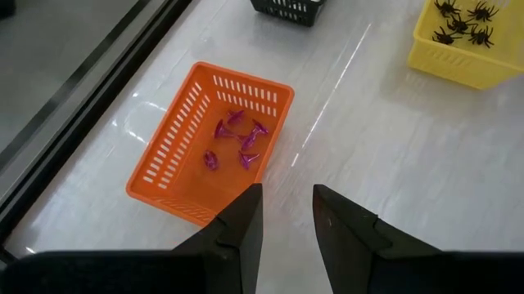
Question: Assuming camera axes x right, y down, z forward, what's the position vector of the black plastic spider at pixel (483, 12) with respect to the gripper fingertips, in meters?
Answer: (0.267, -0.193, 0.222)

